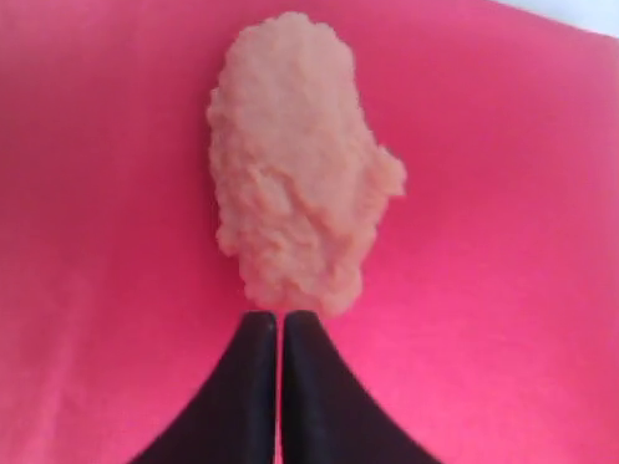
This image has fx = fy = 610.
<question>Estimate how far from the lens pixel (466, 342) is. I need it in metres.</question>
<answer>About 0.155 m.</answer>
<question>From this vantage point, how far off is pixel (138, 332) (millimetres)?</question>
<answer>It's about 132 mm away.</answer>
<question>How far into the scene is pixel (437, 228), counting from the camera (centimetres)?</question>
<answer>15.9 cm or so.</answer>
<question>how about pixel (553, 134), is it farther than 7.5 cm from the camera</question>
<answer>Yes</answer>
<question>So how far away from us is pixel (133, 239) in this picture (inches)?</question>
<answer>Approximately 5.4 in.</answer>
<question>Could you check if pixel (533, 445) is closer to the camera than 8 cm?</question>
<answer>No</answer>
